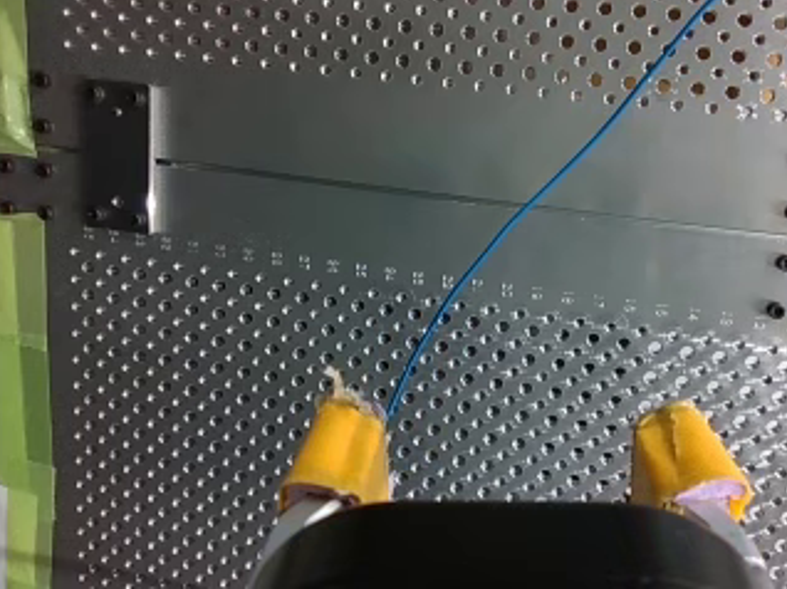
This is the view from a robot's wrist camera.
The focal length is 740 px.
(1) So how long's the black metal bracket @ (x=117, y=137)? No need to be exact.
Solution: About 97 mm.
